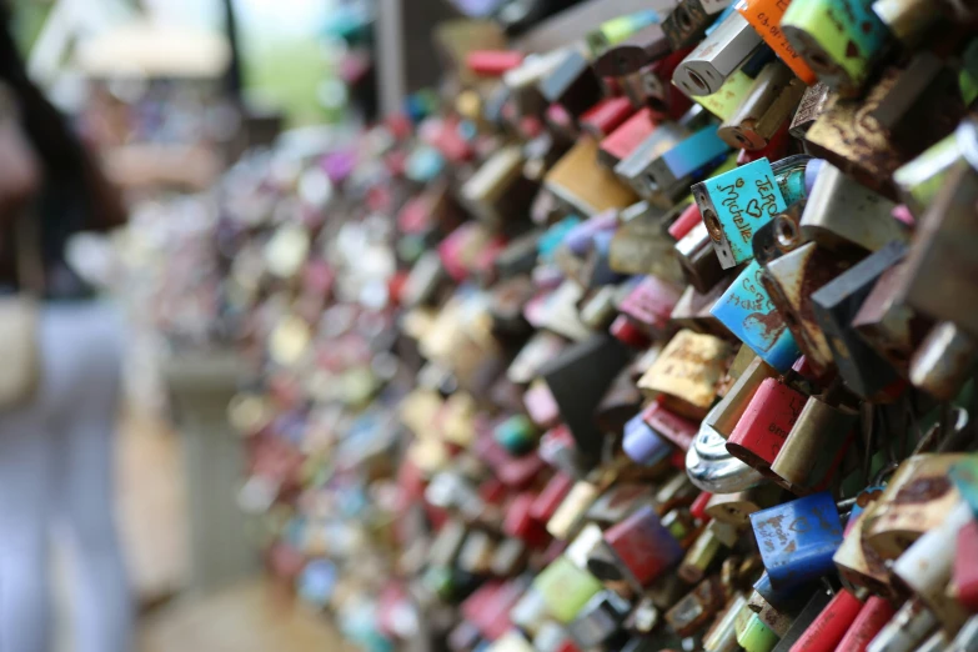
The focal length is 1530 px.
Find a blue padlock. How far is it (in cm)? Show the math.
Location: (756, 320)
Opposite edges: (733, 281), (787, 370)
Apparent size = √((787 - 733)² + (370 - 281)²) = 104 px
Real size ≈ 3.4 cm
Depth = focal length · real size / apparent size = 1530 · 3.4 / 104 = 50.0 cm
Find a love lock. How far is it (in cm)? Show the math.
Location: (717, 464)
Opposite edges: (693, 441), (743, 490)
Apparent size = √((743 - 693)² + (490 - 441)²) = 70 px
Real size ≈ 2.4 cm
Depth = focal length · real size / apparent size = 1530 · 2.4 / 70 = 52.5 cm
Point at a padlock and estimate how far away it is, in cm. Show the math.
Location: (843, 315)
Opposite edges: (853, 391), (861, 261)
Apparent size = √((861 - 853)² + (391 - 261)²) = 130 px
Real size ≈ 3.8 cm
Depth = focal length · real size / apparent size = 1530 · 3.8 / 130 = 44.7 cm
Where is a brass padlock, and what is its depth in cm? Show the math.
Location: (798, 295)
Opposite edges: (802, 245), (816, 372)
Apparent size = √((816 - 802)² + (372 - 245)²) = 128 px
Real size ≈ 3.9 cm
Depth = focal length · real size / apparent size = 1530 · 3.9 / 128 = 46.6 cm
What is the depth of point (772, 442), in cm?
50.3
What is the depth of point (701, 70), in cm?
52.6
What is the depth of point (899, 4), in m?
0.441
